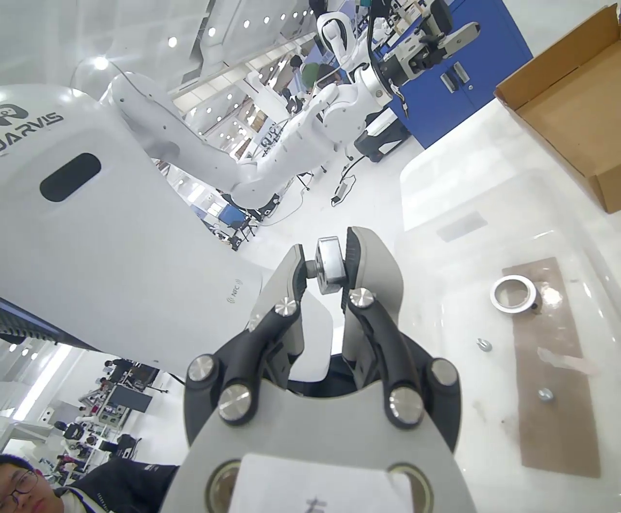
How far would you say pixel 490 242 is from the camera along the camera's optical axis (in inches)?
12.99

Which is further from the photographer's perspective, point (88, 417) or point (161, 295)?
point (88, 417)

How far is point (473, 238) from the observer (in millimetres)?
330

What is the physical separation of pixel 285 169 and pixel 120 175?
33.8 centimetres

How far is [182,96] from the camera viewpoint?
4.698m

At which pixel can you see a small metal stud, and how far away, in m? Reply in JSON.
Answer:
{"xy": [484, 345], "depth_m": 0.268}

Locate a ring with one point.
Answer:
(513, 292)

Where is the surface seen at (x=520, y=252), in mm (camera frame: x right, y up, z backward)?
(265, -9, -303)

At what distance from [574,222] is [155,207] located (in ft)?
1.723

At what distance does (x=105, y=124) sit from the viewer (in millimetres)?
257

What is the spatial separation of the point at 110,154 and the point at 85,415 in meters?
5.081

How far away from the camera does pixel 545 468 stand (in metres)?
0.180

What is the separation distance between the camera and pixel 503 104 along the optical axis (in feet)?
1.388

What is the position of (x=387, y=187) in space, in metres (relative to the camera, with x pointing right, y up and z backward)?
(0.624, 0.528, -2.110)

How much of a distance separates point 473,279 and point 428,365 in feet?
1.058

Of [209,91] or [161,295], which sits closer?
[161,295]

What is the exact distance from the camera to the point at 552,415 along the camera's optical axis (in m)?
0.198

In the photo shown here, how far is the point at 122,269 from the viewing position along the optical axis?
0.249 metres

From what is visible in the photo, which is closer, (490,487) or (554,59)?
(490,487)
